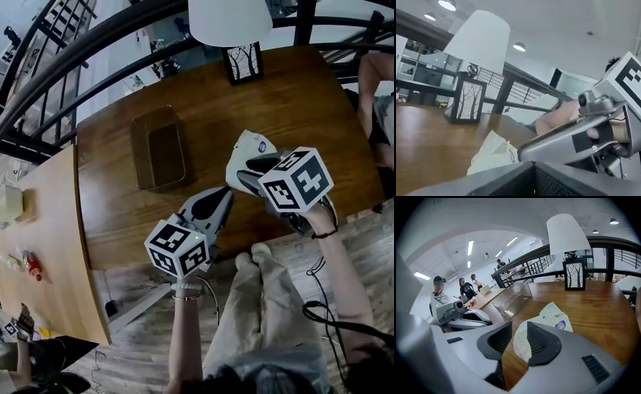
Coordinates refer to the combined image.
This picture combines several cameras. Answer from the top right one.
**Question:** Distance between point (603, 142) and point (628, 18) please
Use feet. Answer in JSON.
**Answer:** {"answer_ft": 12.4}

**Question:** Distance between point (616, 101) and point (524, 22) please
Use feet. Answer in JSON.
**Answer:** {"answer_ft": 15.6}

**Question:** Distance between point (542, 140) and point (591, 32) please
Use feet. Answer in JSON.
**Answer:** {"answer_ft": 14.1}

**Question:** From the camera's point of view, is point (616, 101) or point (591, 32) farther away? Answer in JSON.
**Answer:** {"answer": "point (591, 32)"}

